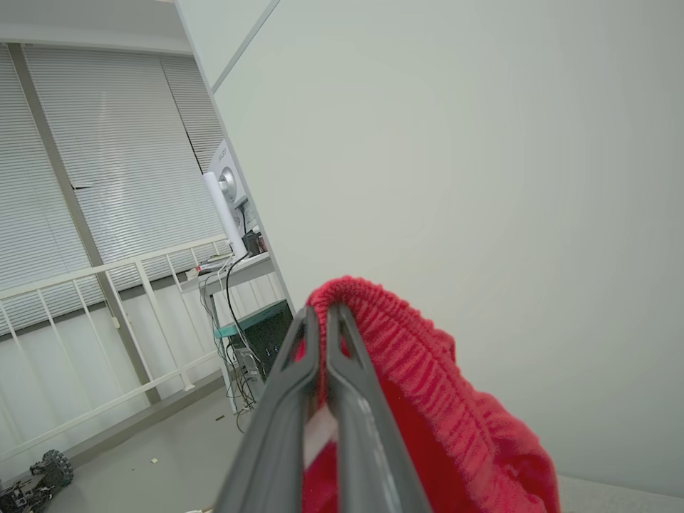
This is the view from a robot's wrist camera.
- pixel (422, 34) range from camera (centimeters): 50.5
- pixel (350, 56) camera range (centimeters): 59.2
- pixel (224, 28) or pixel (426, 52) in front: pixel (426, 52)
